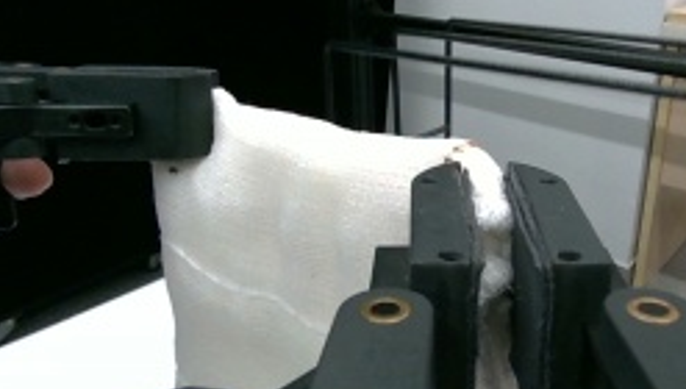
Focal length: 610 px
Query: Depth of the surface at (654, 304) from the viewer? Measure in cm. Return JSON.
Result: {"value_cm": 6.6}
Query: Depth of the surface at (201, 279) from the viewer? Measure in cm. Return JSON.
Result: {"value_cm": 18.3}
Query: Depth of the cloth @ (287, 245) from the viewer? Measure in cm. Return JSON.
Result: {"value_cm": 15.8}
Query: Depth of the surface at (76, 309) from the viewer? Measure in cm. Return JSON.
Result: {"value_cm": 170.0}
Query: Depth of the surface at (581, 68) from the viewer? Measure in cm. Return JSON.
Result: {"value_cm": 142.0}
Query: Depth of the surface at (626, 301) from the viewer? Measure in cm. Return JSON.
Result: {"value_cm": 6.7}
